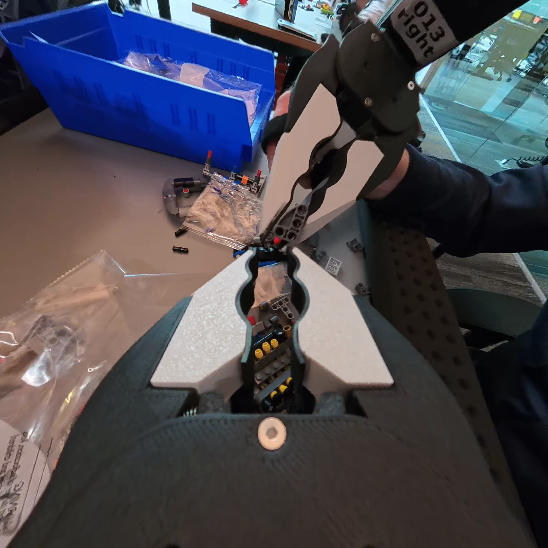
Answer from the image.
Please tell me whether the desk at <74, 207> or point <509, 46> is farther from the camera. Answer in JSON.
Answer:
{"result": "point <509, 46>"}
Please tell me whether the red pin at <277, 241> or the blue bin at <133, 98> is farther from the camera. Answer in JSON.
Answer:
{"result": "blue bin"}
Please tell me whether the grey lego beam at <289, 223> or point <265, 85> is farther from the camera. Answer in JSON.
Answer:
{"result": "point <265, 85>"}
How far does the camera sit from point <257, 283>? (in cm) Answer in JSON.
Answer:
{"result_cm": 25.5}
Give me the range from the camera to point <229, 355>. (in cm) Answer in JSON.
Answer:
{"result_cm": 7.0}
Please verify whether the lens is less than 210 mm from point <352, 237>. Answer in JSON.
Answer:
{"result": false}
